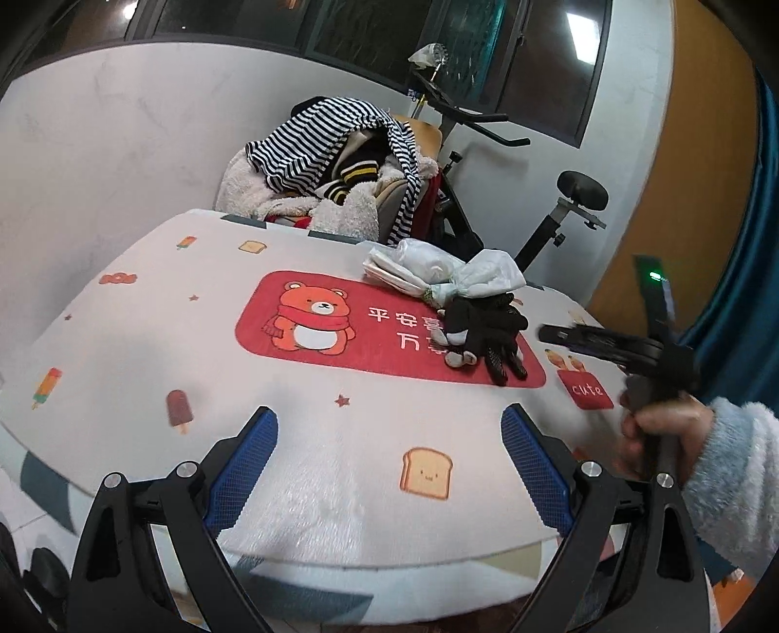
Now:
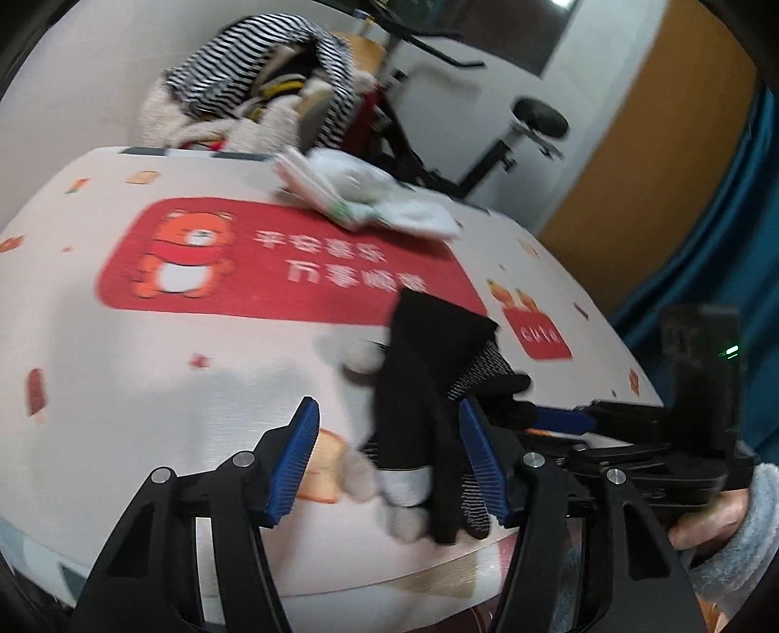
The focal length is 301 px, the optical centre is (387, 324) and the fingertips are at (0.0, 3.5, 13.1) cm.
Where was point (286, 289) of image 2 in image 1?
[398, 354]
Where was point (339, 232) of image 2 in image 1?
[430, 311]
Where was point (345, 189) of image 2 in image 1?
[432, 276]
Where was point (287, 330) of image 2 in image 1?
[404, 383]
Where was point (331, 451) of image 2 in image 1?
[442, 465]
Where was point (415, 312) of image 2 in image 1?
[494, 374]
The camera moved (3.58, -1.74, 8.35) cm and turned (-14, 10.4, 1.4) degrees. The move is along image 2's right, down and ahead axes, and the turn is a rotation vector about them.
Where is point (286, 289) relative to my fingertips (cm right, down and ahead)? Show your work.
In image 1: (398, 354)
Lens distortion: too large to triangulate
Depth ≈ 22.9 cm
Right of the camera ≈ -8.1 cm
Down from the camera ≈ -2.7 cm
Offset = (right, down, depth) − fingertips = (-8.1, -2.7, 22.9) − (0.0, 3.5, 13.1) = (-8.1, -6.2, 9.8) cm
If I closed now, would that point be between the fingertips? no
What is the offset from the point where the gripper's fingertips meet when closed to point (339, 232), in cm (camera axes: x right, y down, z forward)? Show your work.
In image 1: (430, 311)
Lens distortion: too large to triangulate
Depth ≈ 31.4 cm
Right of the camera ≈ -5.2 cm
Down from the camera ≈ -10.0 cm
Offset = (right, down, depth) − fingertips = (-5.2, -10.0, 31.4) − (0.0, 3.5, 13.1) = (-5.2, -13.5, 18.3) cm
If I closed now, would that point be between the fingertips? no
